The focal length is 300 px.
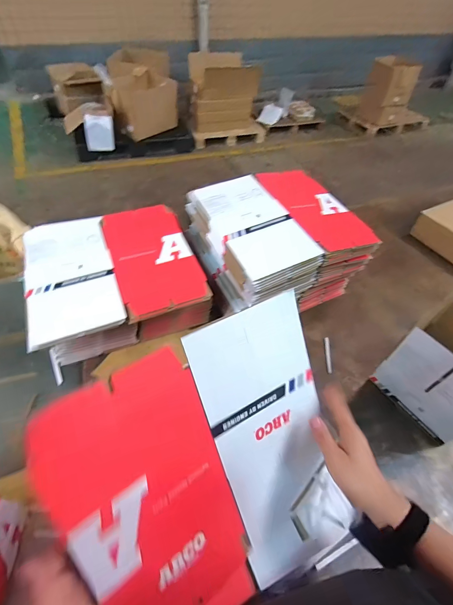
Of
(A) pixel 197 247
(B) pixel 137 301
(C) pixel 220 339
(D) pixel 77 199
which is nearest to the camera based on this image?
(C) pixel 220 339

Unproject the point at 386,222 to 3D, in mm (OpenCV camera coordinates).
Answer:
(539, -270, 1027)

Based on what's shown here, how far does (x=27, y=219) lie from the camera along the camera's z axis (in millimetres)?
2193

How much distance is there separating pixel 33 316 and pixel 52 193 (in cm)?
217.6

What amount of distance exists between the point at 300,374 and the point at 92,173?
247.6cm

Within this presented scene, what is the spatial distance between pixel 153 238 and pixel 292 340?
0.443m

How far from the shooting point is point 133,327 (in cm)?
67.8

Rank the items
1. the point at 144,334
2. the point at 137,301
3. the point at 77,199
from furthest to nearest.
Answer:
the point at 77,199 → the point at 144,334 → the point at 137,301

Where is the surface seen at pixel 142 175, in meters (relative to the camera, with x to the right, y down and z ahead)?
(-0.623, -0.942, 2.257)

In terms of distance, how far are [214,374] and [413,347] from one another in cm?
39.6

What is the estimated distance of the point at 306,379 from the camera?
0.443 m

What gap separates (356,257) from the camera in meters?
0.721

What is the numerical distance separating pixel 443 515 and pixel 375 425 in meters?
0.186

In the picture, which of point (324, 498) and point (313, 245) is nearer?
point (324, 498)

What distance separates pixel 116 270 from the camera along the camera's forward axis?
2.129 ft

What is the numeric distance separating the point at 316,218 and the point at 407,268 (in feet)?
1.439

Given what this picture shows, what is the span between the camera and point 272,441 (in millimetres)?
429

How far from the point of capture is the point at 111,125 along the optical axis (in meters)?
2.460

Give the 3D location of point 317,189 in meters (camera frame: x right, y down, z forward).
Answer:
(0.240, -0.298, 0.806)

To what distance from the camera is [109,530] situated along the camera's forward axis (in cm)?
30.4

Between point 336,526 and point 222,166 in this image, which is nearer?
point 336,526

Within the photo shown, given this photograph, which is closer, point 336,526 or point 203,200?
point 336,526

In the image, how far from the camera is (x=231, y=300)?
705 mm
